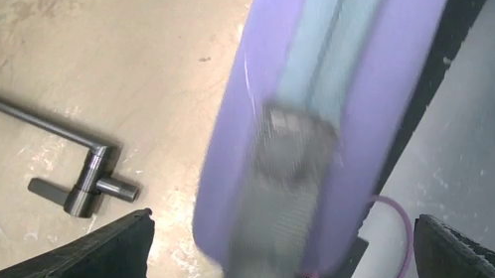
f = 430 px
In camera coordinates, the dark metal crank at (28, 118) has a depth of 44 centimeters.
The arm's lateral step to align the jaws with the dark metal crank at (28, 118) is 28 centimeters to the left.
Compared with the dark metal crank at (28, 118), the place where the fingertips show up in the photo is lower.
